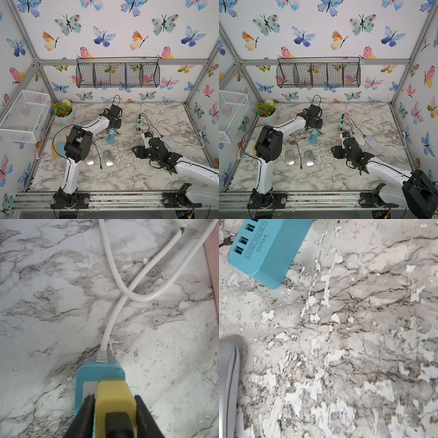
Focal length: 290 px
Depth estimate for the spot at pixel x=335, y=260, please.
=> 24.0 centimeters.
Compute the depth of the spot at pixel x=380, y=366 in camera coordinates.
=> 20.1 centimeters.
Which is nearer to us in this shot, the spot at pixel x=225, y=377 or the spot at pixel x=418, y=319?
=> The spot at pixel x=418, y=319.
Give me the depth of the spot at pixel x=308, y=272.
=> 25.1 centimeters.
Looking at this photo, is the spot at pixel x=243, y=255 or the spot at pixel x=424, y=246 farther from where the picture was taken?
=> The spot at pixel x=243, y=255.
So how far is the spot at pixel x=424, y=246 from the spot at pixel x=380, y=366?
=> 8.5 centimeters.
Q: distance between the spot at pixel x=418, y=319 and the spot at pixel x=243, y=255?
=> 15.7 centimeters.
